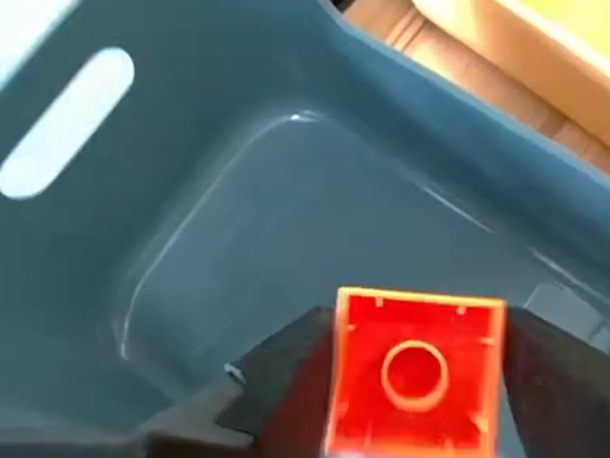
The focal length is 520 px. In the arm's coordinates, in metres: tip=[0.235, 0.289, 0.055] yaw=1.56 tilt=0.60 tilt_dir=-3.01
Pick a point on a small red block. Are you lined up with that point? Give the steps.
Small red block: pixel (417, 339)
Going straight down, the gripper lands at: (425, 333)
Offset right in the picture ≈ -0.001 m
Offset up in the picture ≈ -0.002 m
Picture right, in the arm's axes = (cos(yaw), sin(yaw)) = (cos(1.56), sin(1.56)) = (0.011, 1.000)
Picture up, in the arm's axes = (-sin(yaw), cos(yaw)) = (-1.000, 0.011)
Move = offset right × picture right + offset up × picture up = -0.001 × (0.011, 1.000) + (-0.002) × (-1.000, 0.011) = (0.002, -0.001) m
New position = tip + move = (0.235, 0.289) + (0.002, -0.001) = (0.237, 0.288) m
Distance to move = √(0.002² + (-0.001)²) = 0.002 m
Lined up (within 0.02 m)? 0.002 < 0.02, so yes
